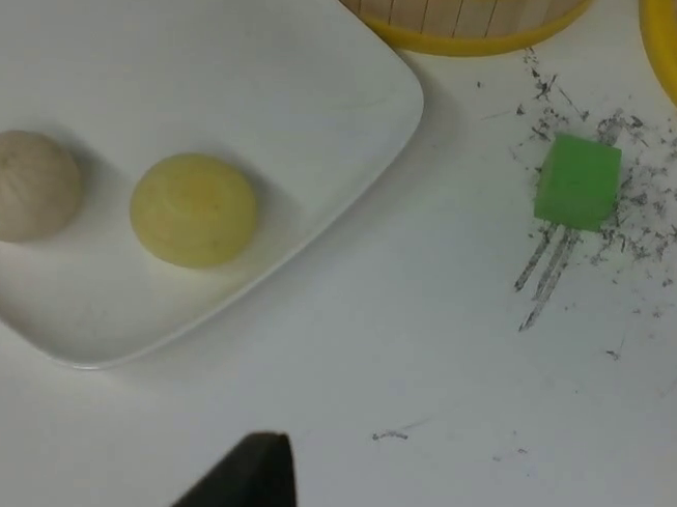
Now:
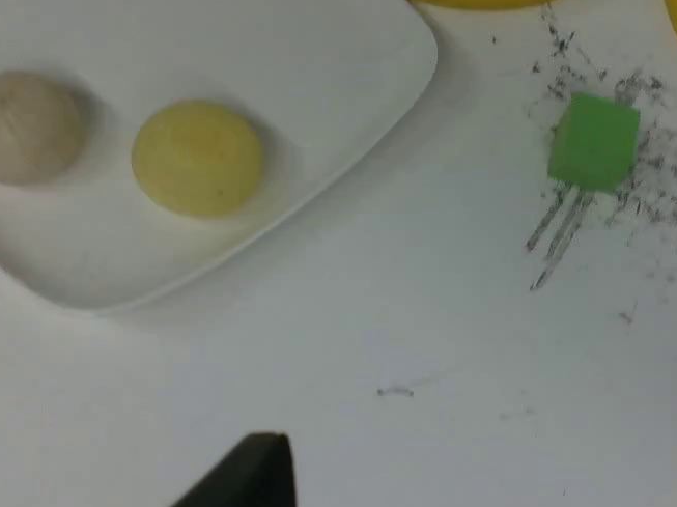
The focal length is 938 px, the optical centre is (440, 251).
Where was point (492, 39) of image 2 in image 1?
[477, 84]
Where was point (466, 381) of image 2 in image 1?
[459, 420]
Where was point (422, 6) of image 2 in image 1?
[407, 54]
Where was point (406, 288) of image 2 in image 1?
[399, 330]
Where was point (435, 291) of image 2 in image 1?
[428, 333]
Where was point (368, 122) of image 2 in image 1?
[358, 169]
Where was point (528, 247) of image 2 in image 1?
[516, 287]
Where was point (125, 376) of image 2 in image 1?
[128, 426]
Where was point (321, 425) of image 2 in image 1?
[320, 468]
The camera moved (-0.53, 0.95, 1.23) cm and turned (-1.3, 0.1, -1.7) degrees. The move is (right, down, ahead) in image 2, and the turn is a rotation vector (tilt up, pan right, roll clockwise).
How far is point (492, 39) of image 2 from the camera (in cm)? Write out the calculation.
Same point in image 1: (477, 84)
Lens distortion: small
Corrected for the turn = (477, 84) rotated by (1.3, -0.1, 1.7) degrees = (481, 63)
Shift in y = 63 − 39 = 24 px
Pixels from centre = 63 − 251 = -188 px
Depth = (focal length × move down − pixels from centre × move ahead) ÷ shift = (938 × 0.95 − (-188) × 1.23) ÷ 24 = (891.1 − (-231.24)) ÷ 24 = 1122.34 ÷ 24 = 46.8 cm
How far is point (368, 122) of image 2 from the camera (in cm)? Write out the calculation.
Same point in image 1: (358, 169)
Lens distortion: small
Corrected for the turn = (358, 169) rotated by (1.3, -0.1, 1.7) degrees = (359, 145)
Shift in y = 145 − 122 = 23 px
Pixels from centre = 145 − 251 = -106 px
Depth = (focal length × move down − pixels from centre × move ahead) ÷ shift = (938 × 0.95 − (-106) × 1.23) ÷ 23 = (891.1 − (-130.38)) ÷ 23 = 1021.48 ÷ 23 = 44.4 cm
